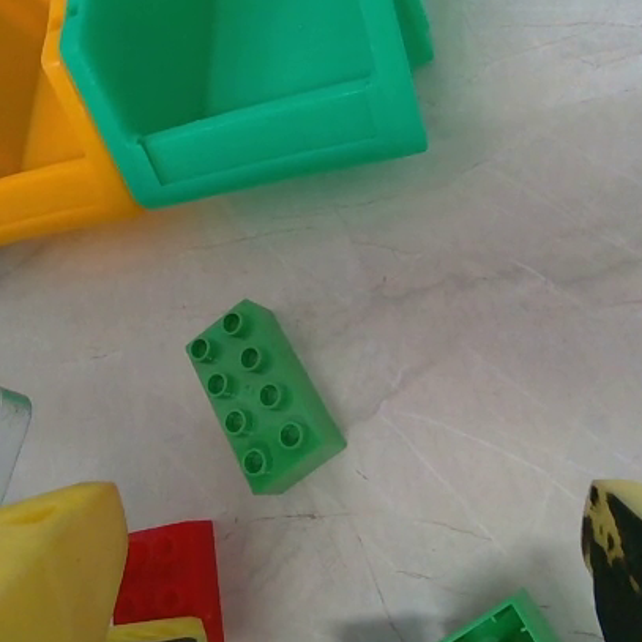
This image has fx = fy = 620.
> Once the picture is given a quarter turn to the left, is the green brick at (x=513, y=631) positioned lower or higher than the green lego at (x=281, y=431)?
Higher.
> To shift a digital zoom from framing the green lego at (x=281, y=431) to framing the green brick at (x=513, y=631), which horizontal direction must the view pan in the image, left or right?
Right.
